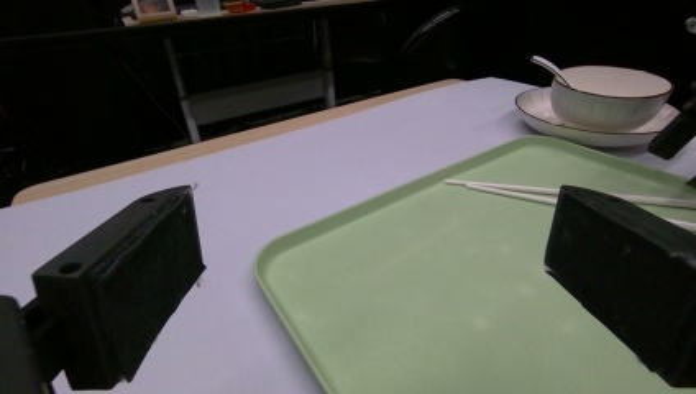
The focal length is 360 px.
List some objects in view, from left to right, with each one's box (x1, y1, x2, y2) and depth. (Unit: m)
1. green tray: [254, 136, 696, 394]; 0.254 m
2. white chopstick: [445, 179, 696, 231]; 0.349 m
3. white saucer: [515, 87, 680, 148]; 0.505 m
4. white spoon: [532, 56, 571, 87]; 0.445 m
5. white bowl: [552, 66, 673, 131]; 0.378 m

